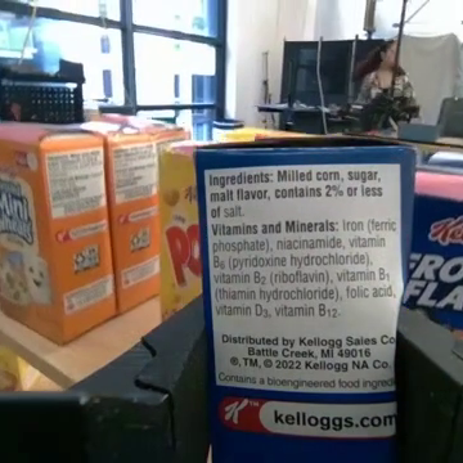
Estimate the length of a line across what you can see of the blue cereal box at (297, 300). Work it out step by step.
True size ≈ 3.8 cm
Edges: (203, 300), (400, 300)
Apparent size = 400 - 203 = 197 px
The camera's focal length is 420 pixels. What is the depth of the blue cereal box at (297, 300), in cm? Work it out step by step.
Depth = focal length * true size / apparent size = 420 * 3.8 / 197 = 8.1 cm
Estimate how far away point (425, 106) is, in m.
3.72
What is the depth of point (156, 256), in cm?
30.6
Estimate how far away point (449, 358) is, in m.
0.07
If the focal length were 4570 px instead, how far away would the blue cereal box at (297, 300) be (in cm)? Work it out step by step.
Depth = focal length * true size / apparent size = 4570 * 3.8 / 197 = 88.2 cm
